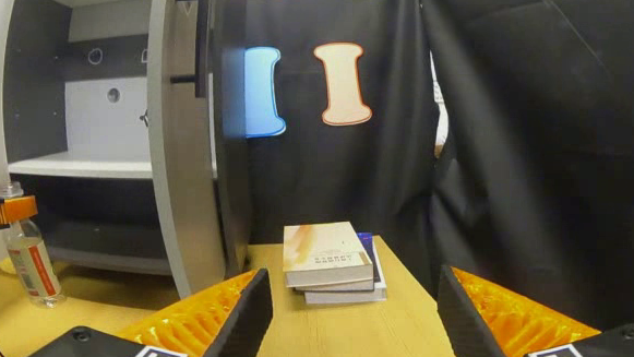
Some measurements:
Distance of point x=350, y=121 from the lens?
45.3in.
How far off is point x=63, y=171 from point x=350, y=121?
34.8in.
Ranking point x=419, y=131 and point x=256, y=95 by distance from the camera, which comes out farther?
Point x=419, y=131.
